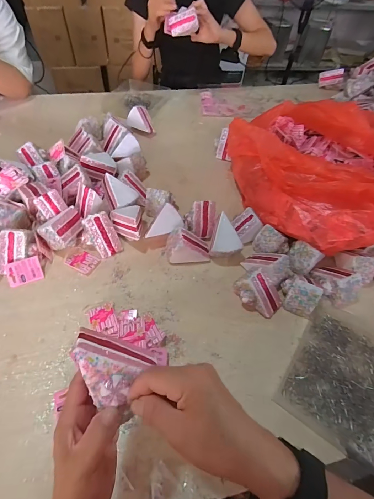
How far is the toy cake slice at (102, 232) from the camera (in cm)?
61.1
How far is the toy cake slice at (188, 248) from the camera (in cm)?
60.7
